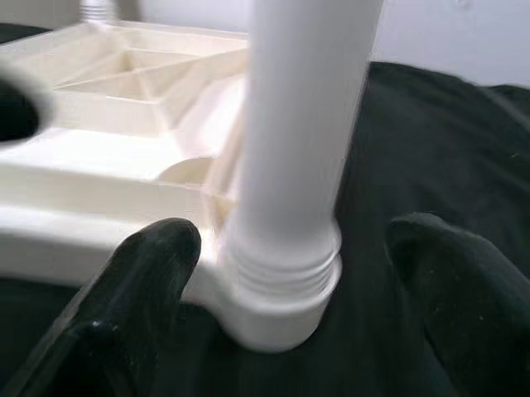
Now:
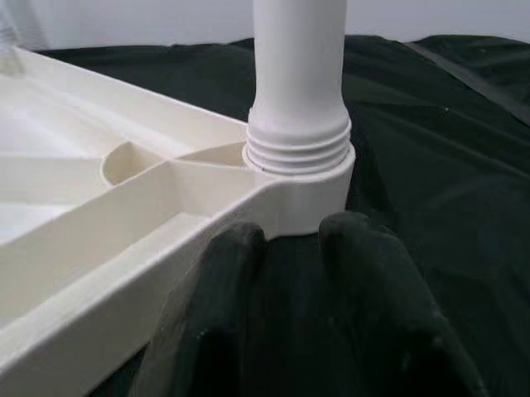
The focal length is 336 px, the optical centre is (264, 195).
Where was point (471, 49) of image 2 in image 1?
out of view
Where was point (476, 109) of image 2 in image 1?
out of view
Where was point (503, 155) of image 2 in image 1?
out of view
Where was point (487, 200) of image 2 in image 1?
out of view
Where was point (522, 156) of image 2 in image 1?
out of view
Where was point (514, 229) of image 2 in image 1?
out of view
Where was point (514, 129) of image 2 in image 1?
out of view
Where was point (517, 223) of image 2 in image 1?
out of view
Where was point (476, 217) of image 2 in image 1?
out of view
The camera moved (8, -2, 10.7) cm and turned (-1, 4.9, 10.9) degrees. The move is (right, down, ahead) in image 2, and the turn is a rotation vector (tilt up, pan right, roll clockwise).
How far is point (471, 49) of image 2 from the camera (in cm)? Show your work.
Match in image 1: out of view, so can't triangulate
Depth by eye ≈ 42.0 cm
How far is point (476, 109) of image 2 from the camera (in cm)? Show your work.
Match in image 1: out of view, so can't triangulate
Depth by eye ≈ 29.8 cm
